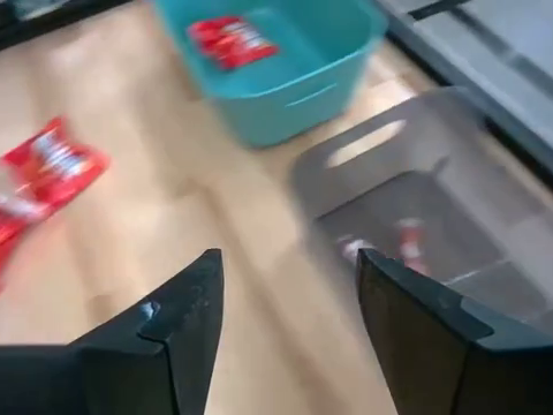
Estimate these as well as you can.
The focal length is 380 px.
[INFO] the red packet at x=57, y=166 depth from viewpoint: 0.33 m
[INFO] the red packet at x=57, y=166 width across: 0.06 m
